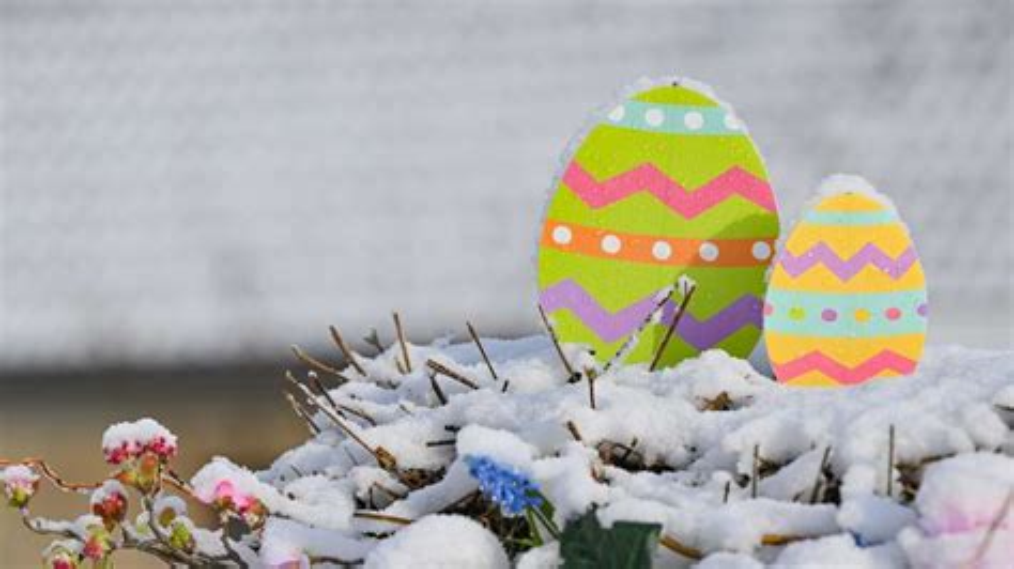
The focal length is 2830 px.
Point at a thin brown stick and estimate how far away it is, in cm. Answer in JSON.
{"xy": [672, 326], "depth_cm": 128.5}
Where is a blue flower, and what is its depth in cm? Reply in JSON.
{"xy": [503, 484], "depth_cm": 115.0}
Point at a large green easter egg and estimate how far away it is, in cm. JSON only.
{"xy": [659, 229], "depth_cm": 134.4}
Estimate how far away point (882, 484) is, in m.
1.13
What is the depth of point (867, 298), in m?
1.30
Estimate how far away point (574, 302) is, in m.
1.36
